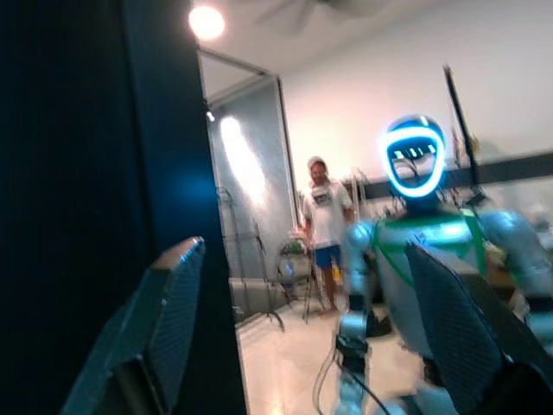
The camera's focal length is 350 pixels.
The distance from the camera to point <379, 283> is 0.797m.
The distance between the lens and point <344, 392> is 0.676m.
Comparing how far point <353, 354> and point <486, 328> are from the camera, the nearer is point <486, 328>.
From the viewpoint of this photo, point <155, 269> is 0.085m away.
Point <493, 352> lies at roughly 0.065m from the camera.
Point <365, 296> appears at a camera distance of 0.781m.
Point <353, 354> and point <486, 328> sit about 0.709m from each other.
